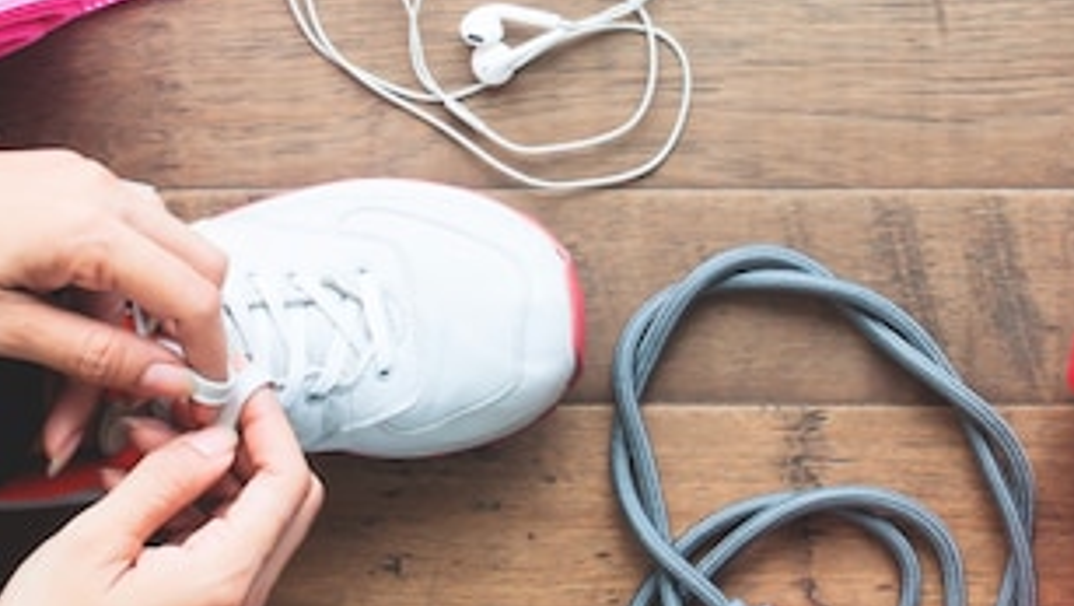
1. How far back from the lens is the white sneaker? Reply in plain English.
The white sneaker sits about 1010 millimeters away.
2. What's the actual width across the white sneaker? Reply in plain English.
Roughly 102 millimeters.
